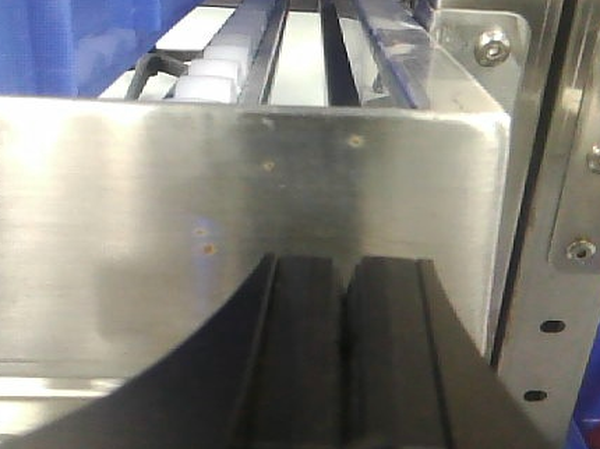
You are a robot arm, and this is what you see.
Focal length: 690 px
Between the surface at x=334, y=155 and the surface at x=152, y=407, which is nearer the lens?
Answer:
The surface at x=152, y=407.
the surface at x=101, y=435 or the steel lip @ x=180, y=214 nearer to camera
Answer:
The surface at x=101, y=435.
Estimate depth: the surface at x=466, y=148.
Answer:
Approximately 13.7 centimetres.
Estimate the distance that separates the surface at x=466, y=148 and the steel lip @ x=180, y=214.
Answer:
Approximately 6.2 centimetres.
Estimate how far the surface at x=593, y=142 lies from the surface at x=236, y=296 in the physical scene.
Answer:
Approximately 23.9 centimetres.
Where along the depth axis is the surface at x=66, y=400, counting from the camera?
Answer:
Approximately 17.9 centimetres.
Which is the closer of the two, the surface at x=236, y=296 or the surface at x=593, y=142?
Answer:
The surface at x=236, y=296.
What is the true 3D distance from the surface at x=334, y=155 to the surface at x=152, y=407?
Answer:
Approximately 7.2 centimetres.
